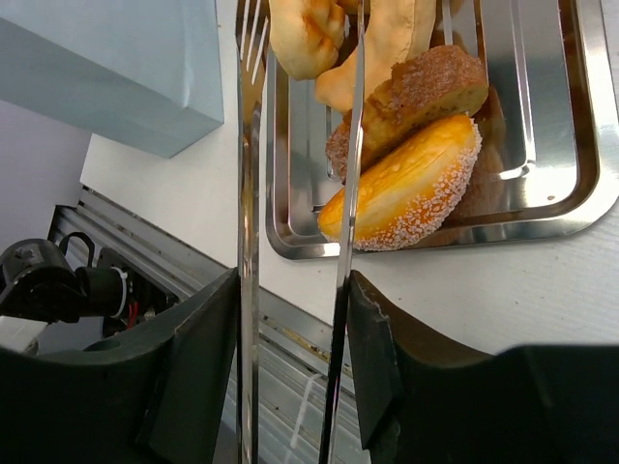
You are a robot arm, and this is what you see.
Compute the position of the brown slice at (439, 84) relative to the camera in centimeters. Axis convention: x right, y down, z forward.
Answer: (7.2, -8.5, 20.9)
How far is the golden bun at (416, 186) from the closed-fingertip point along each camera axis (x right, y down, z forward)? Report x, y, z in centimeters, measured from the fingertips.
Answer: (6.7, -4.6, 6.7)
